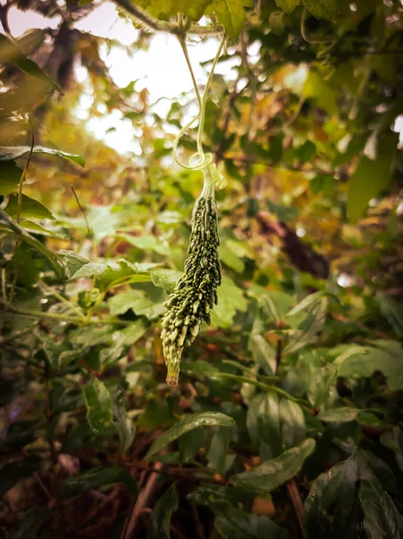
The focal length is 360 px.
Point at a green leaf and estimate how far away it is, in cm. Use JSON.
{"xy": [188, 427], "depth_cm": 21.4}
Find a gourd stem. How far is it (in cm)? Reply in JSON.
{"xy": [201, 101], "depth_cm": 20.4}
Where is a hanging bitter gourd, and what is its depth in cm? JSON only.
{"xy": [195, 279], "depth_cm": 17.3}
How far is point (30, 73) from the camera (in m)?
0.204
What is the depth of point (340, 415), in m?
0.226
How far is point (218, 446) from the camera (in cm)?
23.8
